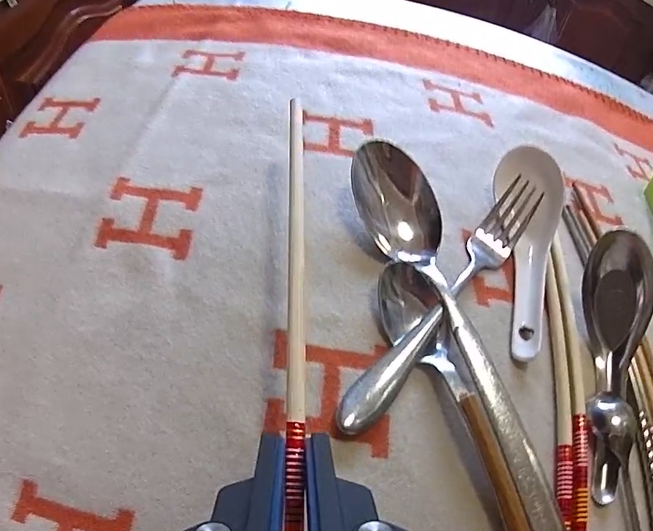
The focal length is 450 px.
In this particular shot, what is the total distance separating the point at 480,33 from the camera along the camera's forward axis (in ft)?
1.34

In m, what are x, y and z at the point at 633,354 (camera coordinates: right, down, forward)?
(0.152, 0.038, 0.179)

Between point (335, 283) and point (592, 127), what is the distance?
0.966ft

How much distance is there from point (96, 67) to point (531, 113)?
1.076 ft

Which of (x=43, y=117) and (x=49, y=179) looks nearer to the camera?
(x=49, y=179)

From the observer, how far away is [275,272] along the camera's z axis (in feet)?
0.62

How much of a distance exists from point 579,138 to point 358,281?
0.24 m

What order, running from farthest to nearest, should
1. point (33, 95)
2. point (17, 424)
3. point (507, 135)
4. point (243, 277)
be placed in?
point (33, 95)
point (507, 135)
point (243, 277)
point (17, 424)

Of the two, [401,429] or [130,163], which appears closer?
[401,429]

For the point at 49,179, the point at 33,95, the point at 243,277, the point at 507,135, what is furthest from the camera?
the point at 33,95

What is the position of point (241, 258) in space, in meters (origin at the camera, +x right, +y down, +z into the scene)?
(-0.036, -0.003, 0.190)

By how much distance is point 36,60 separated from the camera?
1.146ft

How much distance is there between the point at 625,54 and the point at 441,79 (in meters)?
0.99

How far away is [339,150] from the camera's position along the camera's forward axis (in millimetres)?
242

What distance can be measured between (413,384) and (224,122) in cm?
17.7

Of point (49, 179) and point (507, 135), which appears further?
point (507, 135)

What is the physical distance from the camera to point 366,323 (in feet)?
0.59

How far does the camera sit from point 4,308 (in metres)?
0.16

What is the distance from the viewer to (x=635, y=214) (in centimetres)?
26.4

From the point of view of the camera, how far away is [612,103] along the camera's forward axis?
0.37 meters

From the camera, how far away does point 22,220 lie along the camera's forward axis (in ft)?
0.62

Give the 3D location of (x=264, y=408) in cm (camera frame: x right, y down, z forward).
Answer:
(-2.2, 5.1, 15.3)

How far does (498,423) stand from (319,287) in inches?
3.57
